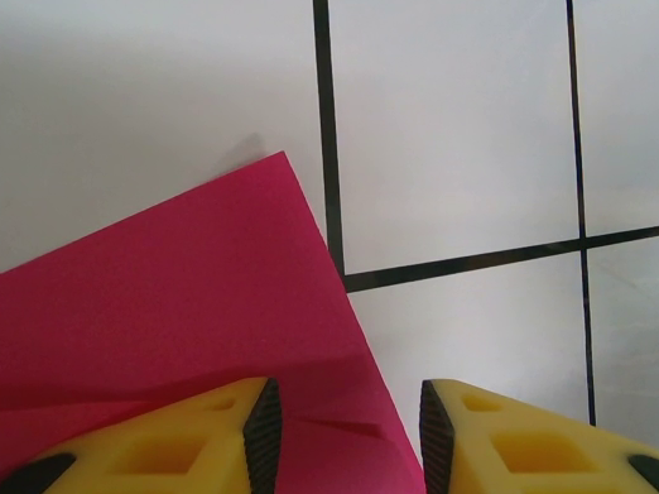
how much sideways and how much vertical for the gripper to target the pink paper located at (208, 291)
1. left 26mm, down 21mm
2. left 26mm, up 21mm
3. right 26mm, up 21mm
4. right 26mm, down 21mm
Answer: 2.
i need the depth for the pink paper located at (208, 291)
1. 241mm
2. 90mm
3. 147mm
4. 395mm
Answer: 2.
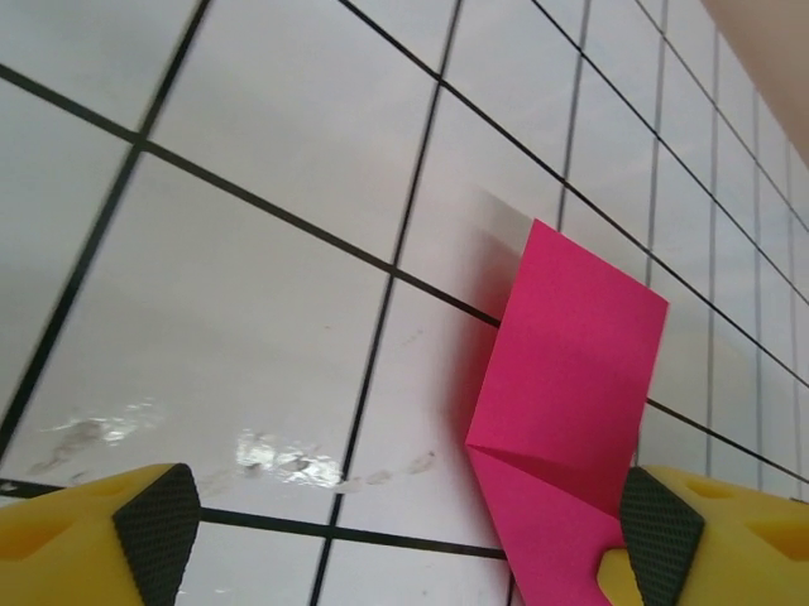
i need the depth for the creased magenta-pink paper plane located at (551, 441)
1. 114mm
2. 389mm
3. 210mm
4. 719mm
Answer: 3.
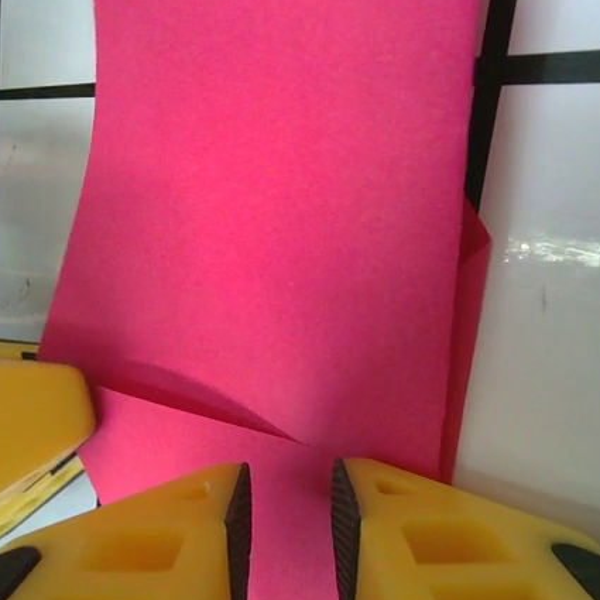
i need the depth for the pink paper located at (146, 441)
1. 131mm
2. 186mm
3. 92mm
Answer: 1.
